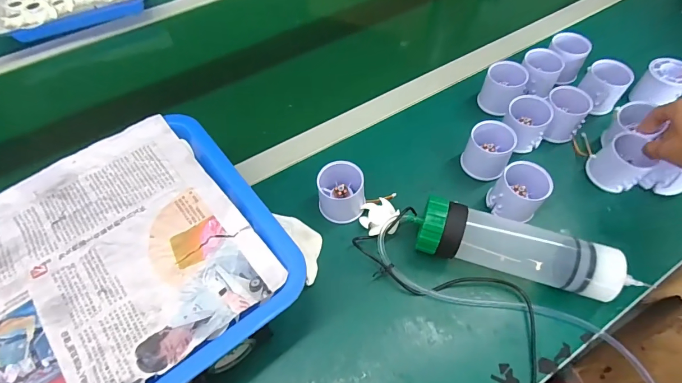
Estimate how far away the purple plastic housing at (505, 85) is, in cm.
51.9
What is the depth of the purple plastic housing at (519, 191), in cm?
42.8
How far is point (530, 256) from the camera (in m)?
0.362
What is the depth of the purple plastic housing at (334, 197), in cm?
43.6
